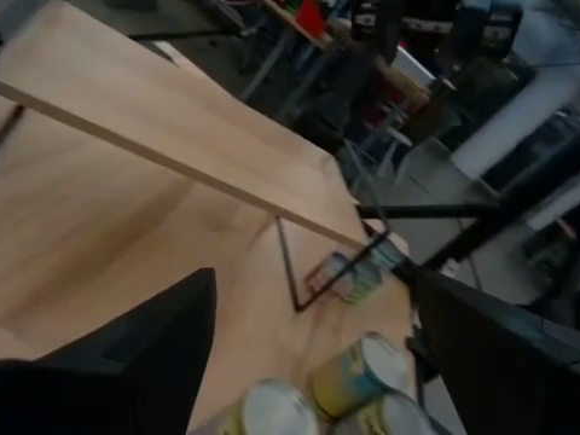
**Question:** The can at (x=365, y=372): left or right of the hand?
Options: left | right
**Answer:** right

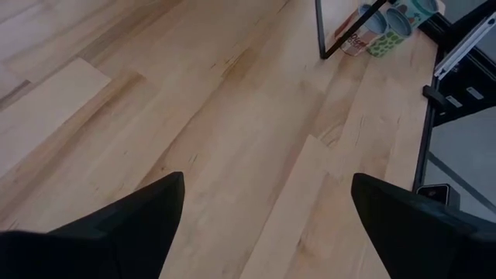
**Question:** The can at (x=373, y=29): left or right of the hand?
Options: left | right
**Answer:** right

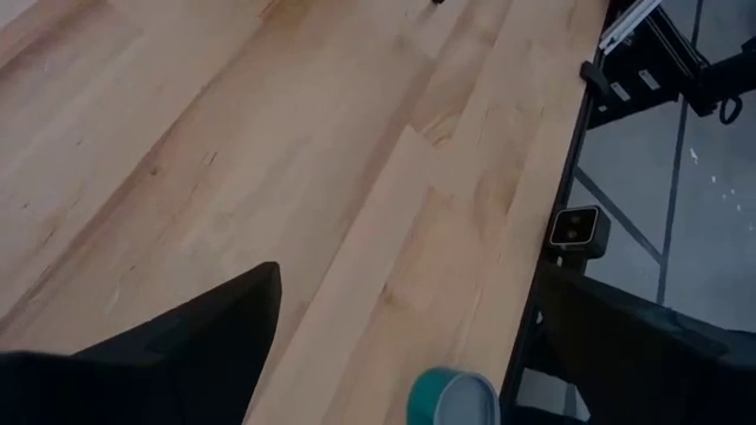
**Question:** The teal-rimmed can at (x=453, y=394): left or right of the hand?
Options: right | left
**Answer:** right

